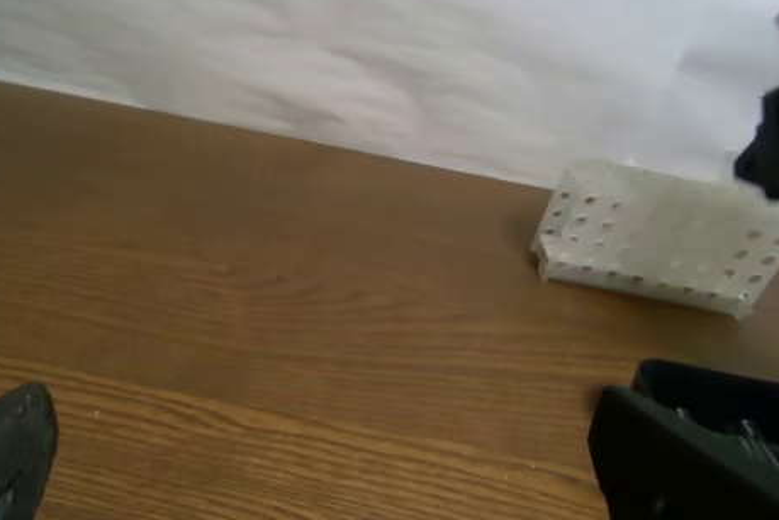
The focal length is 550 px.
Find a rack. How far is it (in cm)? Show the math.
Pixel: (662, 237)
Edge pixels: (653, 298), (677, 178)
Apparent size = √((677 − 653)² + (298 − 178)²) = 122 px
True size ≈ 10.5 cm
Distance from the camera = focal length × true size / apparent size = 550 × 10.5 / 122 = 47.3 cm
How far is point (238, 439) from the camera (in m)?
0.293
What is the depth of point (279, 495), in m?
0.270
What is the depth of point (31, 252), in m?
0.398
